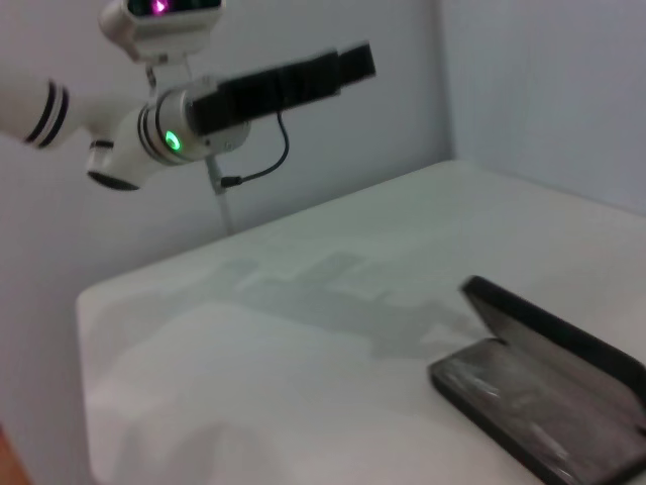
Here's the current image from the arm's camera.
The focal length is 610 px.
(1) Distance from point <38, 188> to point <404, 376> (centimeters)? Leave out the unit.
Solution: 56.9
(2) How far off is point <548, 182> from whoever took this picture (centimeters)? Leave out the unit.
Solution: 80.3
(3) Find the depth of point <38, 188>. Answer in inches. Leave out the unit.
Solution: 31.7
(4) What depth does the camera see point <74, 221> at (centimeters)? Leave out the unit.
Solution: 83.0
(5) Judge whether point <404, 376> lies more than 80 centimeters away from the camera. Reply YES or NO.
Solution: NO
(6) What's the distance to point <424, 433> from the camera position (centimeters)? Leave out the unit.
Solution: 43.1
